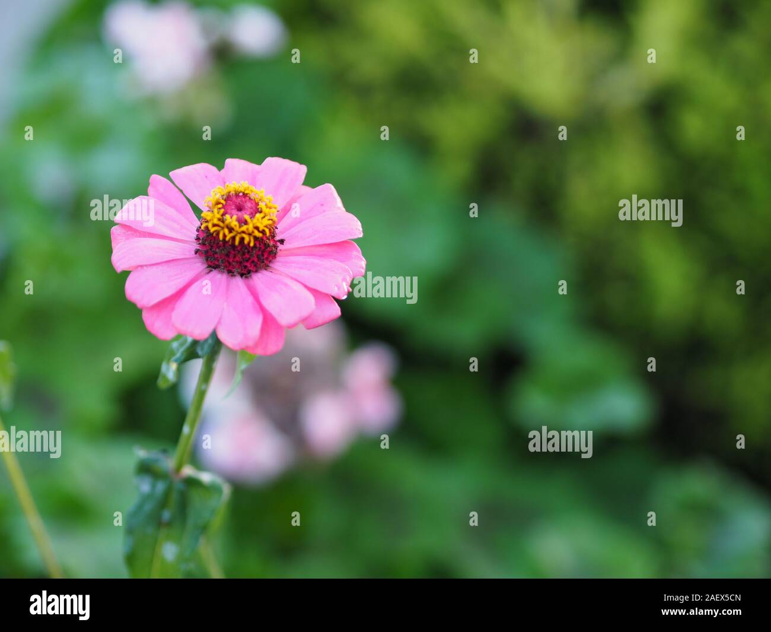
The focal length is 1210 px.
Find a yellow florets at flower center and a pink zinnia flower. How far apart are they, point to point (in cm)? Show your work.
Yellow florets at flower center: at (239, 213), depth ≈ 29.6 cm
Pink zinnia flower: at (236, 252), depth ≈ 29.5 cm
Difference in the image plane ≈ 0.9 cm
Depth difference = 29.6 − 29.5 = 0.1 cm
Distance = √(difference in the image plane² + depth difference²) = √(0.9² + 0.1²) = 0.9 cm
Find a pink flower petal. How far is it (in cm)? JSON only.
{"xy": [149, 252], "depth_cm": 28.6}
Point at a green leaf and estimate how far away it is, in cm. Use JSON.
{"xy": [171, 519], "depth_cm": 31.0}
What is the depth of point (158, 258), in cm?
28.7
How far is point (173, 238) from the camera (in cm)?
29.9
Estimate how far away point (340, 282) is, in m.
0.279
